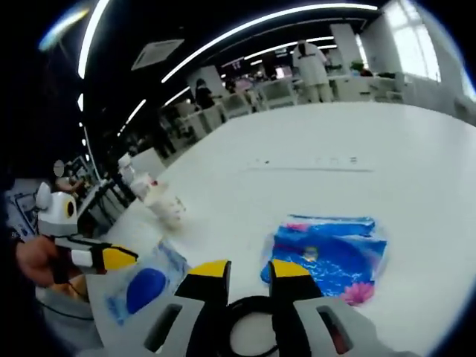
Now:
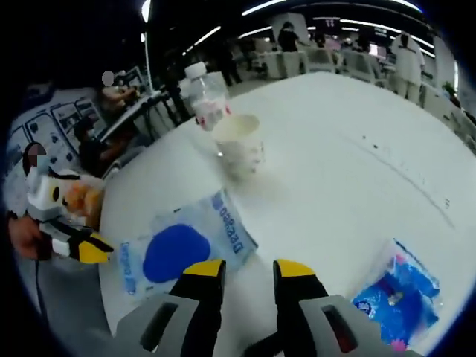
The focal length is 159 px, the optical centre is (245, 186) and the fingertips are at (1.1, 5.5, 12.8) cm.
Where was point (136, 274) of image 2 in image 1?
[123, 316]
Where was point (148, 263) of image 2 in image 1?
[129, 302]
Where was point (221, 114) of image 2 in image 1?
[148, 188]
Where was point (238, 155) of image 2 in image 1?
[162, 210]
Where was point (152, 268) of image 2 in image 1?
[133, 304]
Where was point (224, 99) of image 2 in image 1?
[148, 176]
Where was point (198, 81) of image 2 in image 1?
[128, 168]
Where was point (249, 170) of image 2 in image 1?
[175, 219]
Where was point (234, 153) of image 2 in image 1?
[159, 210]
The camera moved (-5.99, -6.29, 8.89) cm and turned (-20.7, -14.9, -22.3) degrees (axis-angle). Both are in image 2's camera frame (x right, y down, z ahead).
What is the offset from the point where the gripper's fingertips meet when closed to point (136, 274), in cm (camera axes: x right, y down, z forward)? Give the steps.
Same point in image 1: (123, 316)
Lens distortion: too large to triangulate
Estimated depth ~ 16.2 cm
Right of the camera ~ -15.7 cm
Down from the camera ~ 12.8 cm
From the fingertips = (right, down, depth) - fingertips = (-15.7, 12.8, 16.2) - (1.1, 5.5, 12.8) = (-16.8, 7.3, 3.4) cm
Between the fingers? no
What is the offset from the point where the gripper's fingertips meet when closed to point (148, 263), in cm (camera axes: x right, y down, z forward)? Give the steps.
Same point in image 1: (129, 302)
Lens distortion: too large to triangulate
Estimated depth ~ 17.4 cm
Right of the camera ~ -13.7 cm
Down from the camera ~ 10.9 cm
From the fingertips = (right, down, depth) - fingertips = (-13.7, 10.9, 17.4) - (1.1, 5.5, 12.8) = (-14.8, 5.4, 4.6) cm
Between the fingers? no
